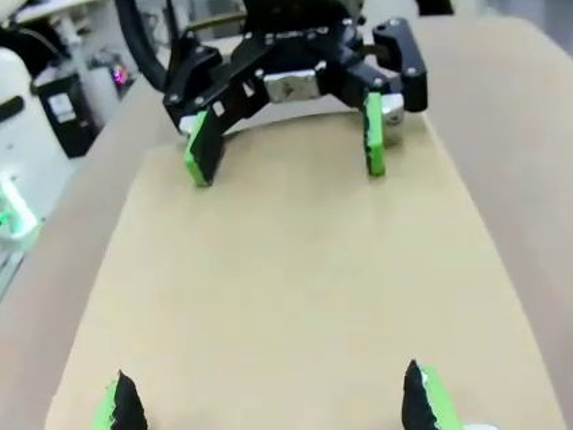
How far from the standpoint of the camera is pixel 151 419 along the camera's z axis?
5.52 inches

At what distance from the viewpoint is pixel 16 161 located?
23.51 inches

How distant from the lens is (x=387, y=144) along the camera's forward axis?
10.62 inches

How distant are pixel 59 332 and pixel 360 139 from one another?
9.44 inches

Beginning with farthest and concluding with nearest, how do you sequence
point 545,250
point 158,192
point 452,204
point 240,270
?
point 545,250 > point 158,192 > point 452,204 > point 240,270

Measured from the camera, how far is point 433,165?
249mm

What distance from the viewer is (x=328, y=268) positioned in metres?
0.19

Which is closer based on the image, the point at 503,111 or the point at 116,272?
the point at 116,272

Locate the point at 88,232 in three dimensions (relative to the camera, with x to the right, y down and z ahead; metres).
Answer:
(-0.171, 0.014, 0.401)

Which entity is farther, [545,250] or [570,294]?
[545,250]

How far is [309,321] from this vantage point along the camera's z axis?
165mm

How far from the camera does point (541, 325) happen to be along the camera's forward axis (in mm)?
262

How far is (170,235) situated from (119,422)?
11.4 centimetres

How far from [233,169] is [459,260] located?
0.452 ft

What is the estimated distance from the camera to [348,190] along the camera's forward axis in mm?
240

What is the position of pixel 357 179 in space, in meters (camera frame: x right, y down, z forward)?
(0.036, -0.018, 0.246)

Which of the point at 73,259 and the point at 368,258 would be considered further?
the point at 73,259

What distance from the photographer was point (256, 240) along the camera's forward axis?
0.21 m

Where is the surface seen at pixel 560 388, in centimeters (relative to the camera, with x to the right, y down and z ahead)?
(15.1, 9.3, 22.8)

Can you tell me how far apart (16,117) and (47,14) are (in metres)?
1.58

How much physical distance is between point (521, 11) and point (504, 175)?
12.557ft

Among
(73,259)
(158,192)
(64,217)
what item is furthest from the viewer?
(64,217)

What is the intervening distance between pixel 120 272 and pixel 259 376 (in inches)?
3.21
